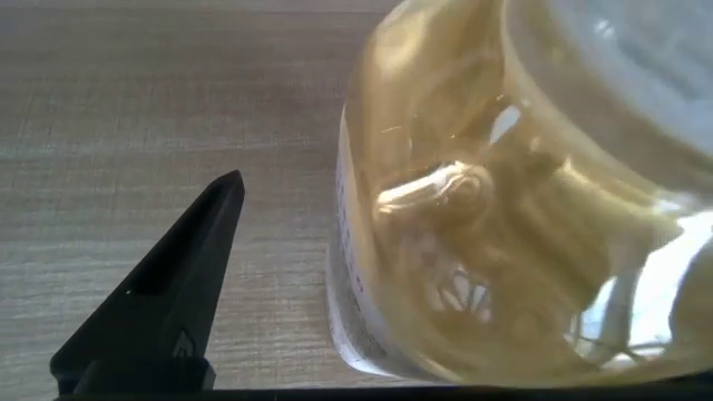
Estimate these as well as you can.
[request] From this vantage point, how far off is the point at x=263, y=383? I need it in millimeters. A rough figure will do. Answer in a sentence.
[reply] From where the picture was taken, the point at x=263, y=383 is about 149 millimetres away.
[request] So how much further back is the point at x=257, y=61 than the point at x=248, y=258, then? I need it in millimeters. A rough figure will do. Answer in a sentence.
[reply] The extra depth of the point at x=257, y=61 over the point at x=248, y=258 is 49 millimetres.
[request] The point at x=163, y=130 is how far from the camera? I need it in millimeters. A rough figure will do. Answer in a sentence.
[reply] The point at x=163, y=130 has a depth from the camera of 188 millimetres.
[request] Could you check which is nearer to the camera, the point at x=81, y=205 or the point at x=270, y=68? Answer in a sentence.
[reply] Of the point at x=81, y=205 and the point at x=270, y=68, the camera is closer to the point at x=81, y=205.
[request] What's the depth to the point at x=15, y=99? I need it in millimeters. A rough figure will do. Answer in a sentence.
[reply] Measured from the camera, the point at x=15, y=99 is 186 millimetres away.
[request] Distance of the point at x=163, y=130 relative to the point at x=81, y=205? I need it in millimeters. A rough figure will do. Answer in a sentence.
[reply] From the point at x=81, y=205 to the point at x=163, y=130 it is 52 millimetres.
